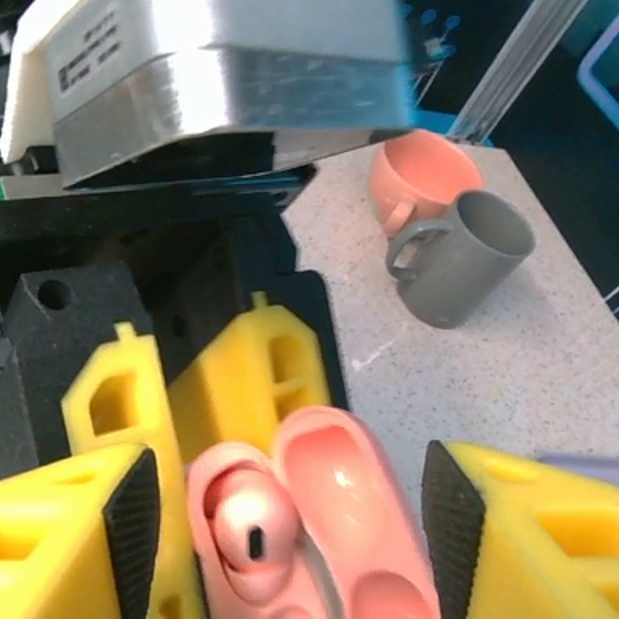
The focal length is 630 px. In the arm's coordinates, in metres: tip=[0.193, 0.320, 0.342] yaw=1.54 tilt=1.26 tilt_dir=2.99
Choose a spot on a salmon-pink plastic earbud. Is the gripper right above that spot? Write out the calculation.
Salmon-pink plastic earbud: pixel (253, 515)
Where the gripper would land: (220, 555)
Offset right in the image ≈ 0.004 m
Offset up in the image ≈ 0.006 m
Image right, in the arm's axes = (cos(yaw), sin(yaw)) = (cos(1.54), sin(1.54)) = (0.031, 1.000)
Image up, in the arm's axes = (-sin(yaw), cos(yaw)) = (-1.000, 0.031)
Move = offset right · image right + offset up · image up = 0.004 · (0.031, 1.000) + 0.006 · (-1.000, 0.031) = (-0.006, 0.004) m
Target = tip + move = (0.193, 0.320) + (-0.006, 0.004) = (0.187, 0.324) m
Length of the move = √((-0.006)² + 0.004²) = 0.007 m
Lined up (within 0.02 m)? 0.007 < 0.02, so yes
